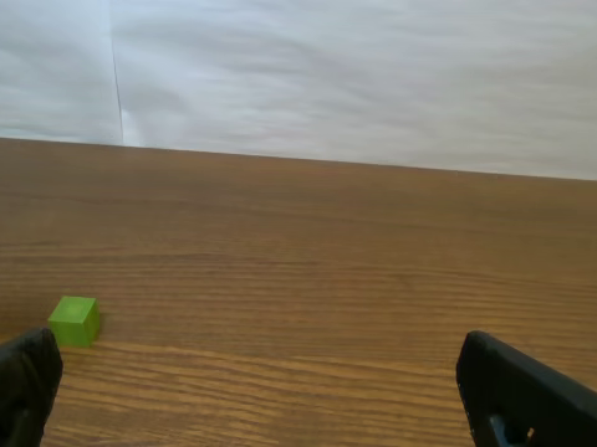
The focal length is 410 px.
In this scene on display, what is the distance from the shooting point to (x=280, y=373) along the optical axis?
0.982 ft

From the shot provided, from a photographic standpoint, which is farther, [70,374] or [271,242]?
[271,242]

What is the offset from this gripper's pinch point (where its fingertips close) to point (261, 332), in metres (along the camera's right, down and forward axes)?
(-0.021, 0.058, 0.233)

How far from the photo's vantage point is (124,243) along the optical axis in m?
0.409

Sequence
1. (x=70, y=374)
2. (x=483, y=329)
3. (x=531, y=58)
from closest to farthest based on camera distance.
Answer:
1. (x=70, y=374)
2. (x=483, y=329)
3. (x=531, y=58)

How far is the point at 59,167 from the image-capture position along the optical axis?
538 millimetres

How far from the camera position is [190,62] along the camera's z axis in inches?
22.01

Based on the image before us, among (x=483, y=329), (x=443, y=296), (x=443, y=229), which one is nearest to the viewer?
(x=483, y=329)

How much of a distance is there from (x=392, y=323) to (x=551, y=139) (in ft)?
1.502

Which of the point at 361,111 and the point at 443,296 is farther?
the point at 361,111

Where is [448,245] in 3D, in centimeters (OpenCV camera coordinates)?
(16.7, 2.5, 47.6)

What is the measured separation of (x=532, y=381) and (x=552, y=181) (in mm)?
687

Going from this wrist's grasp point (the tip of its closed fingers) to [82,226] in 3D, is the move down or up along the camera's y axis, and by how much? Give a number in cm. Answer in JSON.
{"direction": "up", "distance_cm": 2.8}

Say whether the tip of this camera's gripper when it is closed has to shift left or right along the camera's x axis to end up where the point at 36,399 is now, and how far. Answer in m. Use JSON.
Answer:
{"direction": "left", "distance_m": 0.047}

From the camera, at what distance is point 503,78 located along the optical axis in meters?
0.591

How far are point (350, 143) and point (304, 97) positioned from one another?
10.1 centimetres

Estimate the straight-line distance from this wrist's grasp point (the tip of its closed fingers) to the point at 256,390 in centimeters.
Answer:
20.5

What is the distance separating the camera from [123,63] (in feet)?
1.822

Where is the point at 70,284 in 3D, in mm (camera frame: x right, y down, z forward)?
(-207, 56, 348)

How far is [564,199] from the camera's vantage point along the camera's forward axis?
0.616 m

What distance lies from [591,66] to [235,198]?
1.665 ft

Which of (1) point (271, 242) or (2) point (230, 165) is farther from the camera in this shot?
(2) point (230, 165)

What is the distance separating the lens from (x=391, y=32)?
0.552 metres

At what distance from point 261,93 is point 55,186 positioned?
1.011ft

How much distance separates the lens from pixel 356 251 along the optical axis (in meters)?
0.446

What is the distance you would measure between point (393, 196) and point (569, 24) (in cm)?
30.7

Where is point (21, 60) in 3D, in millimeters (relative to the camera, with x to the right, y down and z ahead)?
(-397, -235, 546)
